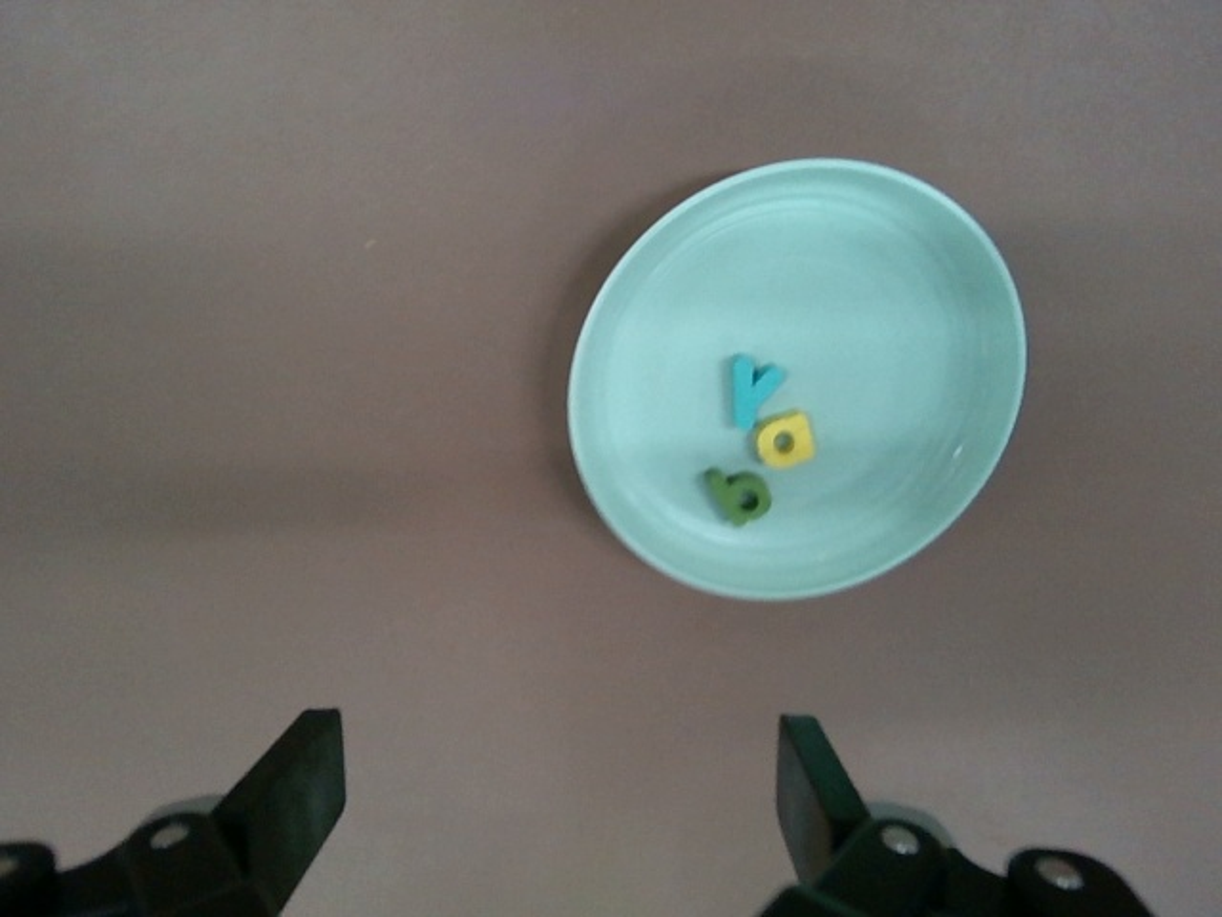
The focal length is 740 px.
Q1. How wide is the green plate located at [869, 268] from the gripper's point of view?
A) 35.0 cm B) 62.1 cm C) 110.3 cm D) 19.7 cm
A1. D) 19.7 cm

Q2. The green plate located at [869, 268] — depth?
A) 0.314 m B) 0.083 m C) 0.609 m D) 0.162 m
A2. A) 0.314 m

